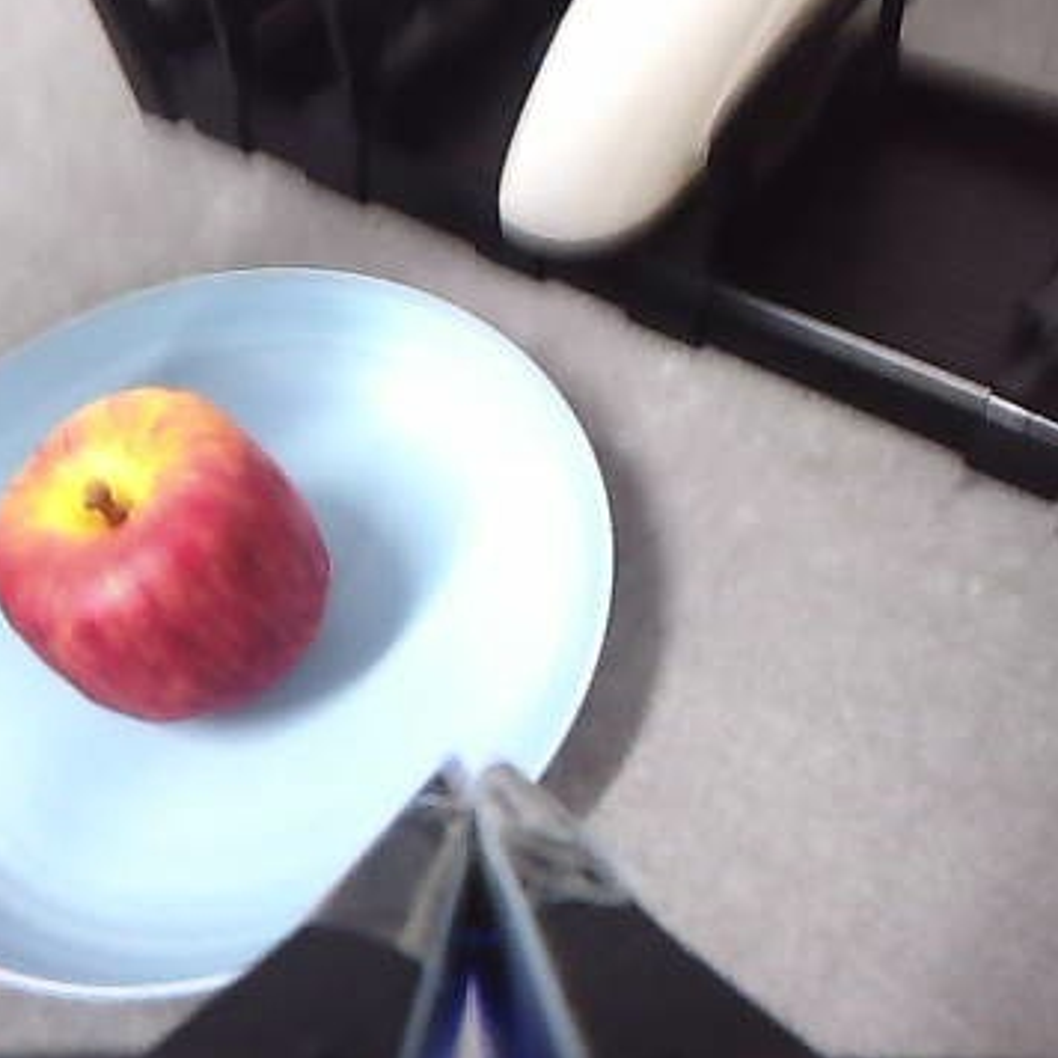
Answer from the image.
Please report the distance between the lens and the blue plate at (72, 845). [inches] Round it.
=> Looks like 12 inches.
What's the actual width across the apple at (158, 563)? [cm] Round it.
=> About 8 centimeters.
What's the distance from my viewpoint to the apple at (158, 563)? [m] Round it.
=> That's 0.28 meters.
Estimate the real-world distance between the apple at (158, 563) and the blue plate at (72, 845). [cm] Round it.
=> Just about 8 centimeters.
